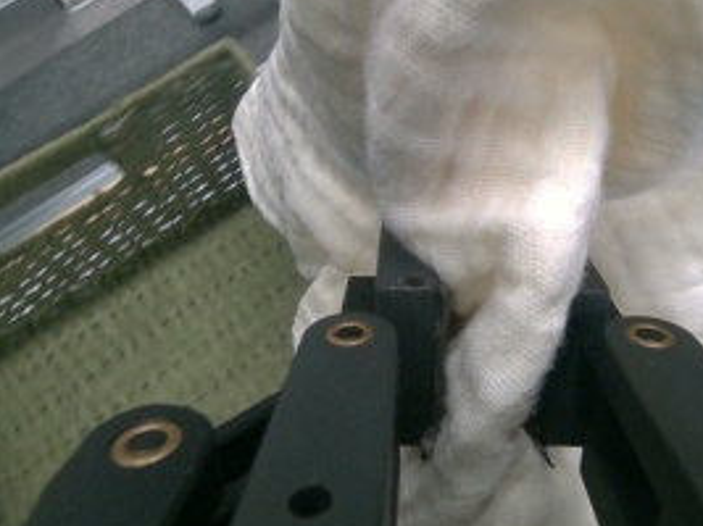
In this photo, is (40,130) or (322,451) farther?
(40,130)

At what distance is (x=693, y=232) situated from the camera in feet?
0.346

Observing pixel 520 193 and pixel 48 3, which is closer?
pixel 520 193

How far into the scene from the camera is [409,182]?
0.091 m

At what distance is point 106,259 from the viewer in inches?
15.67

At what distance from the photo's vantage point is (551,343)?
8.1 cm

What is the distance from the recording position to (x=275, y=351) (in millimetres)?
363

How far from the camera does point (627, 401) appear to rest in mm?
66

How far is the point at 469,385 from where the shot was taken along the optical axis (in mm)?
85

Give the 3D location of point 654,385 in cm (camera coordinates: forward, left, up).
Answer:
(6.4, -3.6, -1.5)

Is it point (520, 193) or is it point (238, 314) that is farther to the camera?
point (238, 314)

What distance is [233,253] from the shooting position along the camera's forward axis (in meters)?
0.397

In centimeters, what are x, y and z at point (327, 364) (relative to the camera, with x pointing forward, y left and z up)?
(7.2, 0.3, -1.3)

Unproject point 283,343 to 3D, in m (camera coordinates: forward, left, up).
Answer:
(0.364, 0.041, -0.050)

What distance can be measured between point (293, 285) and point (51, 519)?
324 millimetres

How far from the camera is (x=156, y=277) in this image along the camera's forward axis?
1.311ft

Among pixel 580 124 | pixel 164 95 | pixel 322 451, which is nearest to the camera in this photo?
pixel 322 451

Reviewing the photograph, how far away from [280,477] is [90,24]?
171.7cm

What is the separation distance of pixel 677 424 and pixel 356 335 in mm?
42

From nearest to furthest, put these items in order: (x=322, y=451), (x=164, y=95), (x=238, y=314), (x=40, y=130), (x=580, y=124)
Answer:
(x=322, y=451)
(x=580, y=124)
(x=164, y=95)
(x=238, y=314)
(x=40, y=130)

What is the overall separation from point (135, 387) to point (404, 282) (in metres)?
0.324

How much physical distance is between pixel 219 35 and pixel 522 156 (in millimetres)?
1494

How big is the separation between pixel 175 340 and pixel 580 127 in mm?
338
